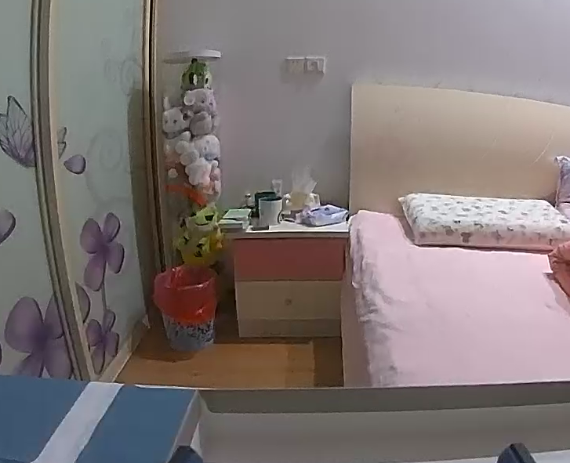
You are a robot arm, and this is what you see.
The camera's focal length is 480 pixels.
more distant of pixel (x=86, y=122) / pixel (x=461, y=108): Pixel (x=461, y=108).
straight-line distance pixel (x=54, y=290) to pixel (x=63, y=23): 82 cm.
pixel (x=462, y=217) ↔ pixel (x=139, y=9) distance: 158 cm.
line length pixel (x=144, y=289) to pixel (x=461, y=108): 155 cm.
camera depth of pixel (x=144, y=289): 204 cm.
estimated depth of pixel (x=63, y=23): 129 cm.
